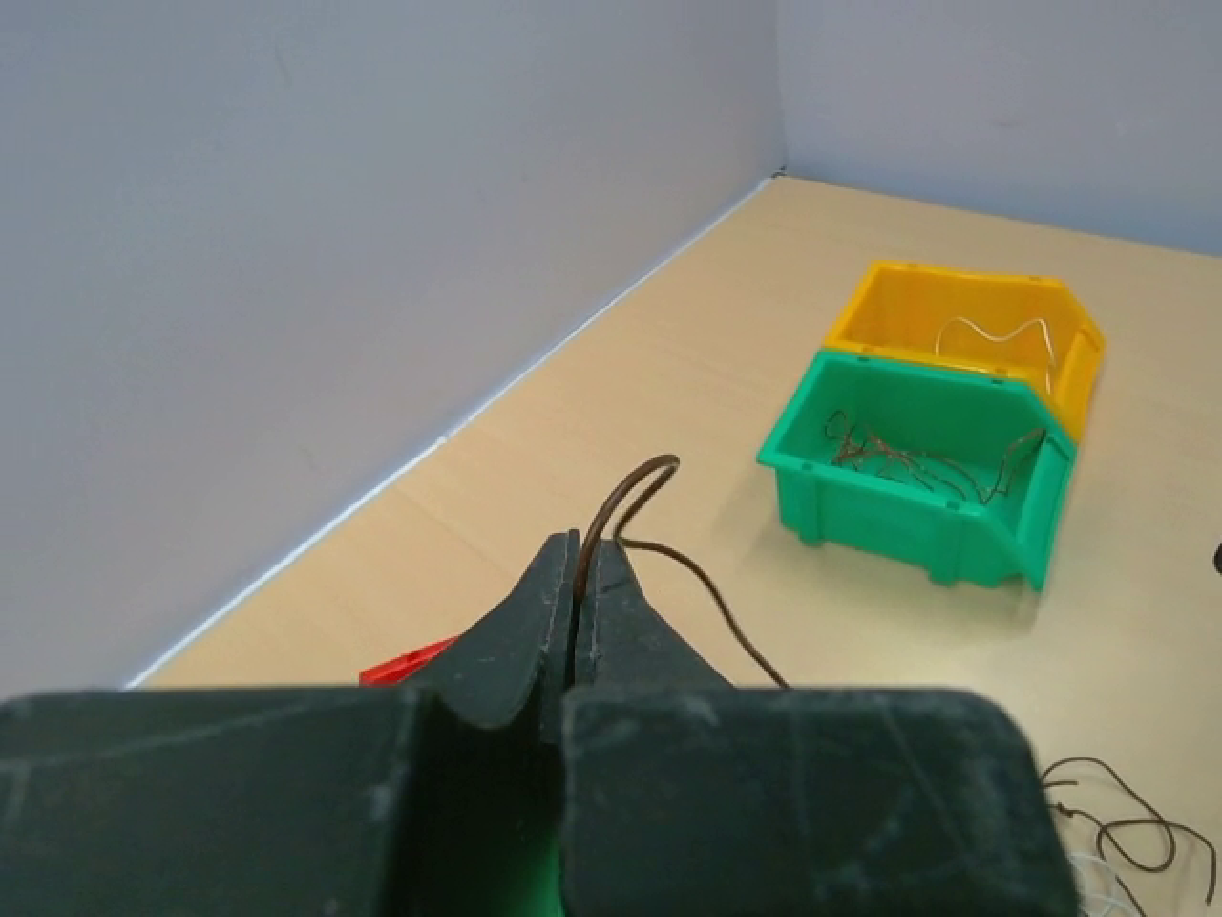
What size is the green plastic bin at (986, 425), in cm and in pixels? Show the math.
Physical size ≈ 18.7 cm
Edges: (772, 431), (1063, 503)
Size in the image = √((1063 - 772)² + (503 - 431)²) = 300 px
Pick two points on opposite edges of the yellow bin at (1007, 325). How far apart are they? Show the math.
Physical size ≈ 18.0 cm
Edges: (861, 283), (1097, 373)
Size in the image = √((1097 - 861)² + (373 - 283)²) = 253 px
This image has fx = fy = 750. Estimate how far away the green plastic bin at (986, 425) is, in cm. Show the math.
Distance from the camera = focal length · physical size / size in the image = 750 · 18.7 / 300 = 46.8 cm
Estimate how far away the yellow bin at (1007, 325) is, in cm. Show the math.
Distance from the camera = focal length · physical size / size in the image = 750 · 18.0 / 253 = 53.4 cm
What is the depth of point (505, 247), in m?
0.669
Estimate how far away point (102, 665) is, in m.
0.554
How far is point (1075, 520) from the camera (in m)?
0.495
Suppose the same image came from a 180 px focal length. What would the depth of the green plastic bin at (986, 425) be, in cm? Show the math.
Distance from the camera = focal length · physical size / size in the image = 180 · 18.7 / 300 = 11.2 cm
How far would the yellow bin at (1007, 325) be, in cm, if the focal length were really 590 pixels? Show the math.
Distance from the camera = focal length · physical size / size in the image = 590 · 18.0 / 253 = 42.0 cm
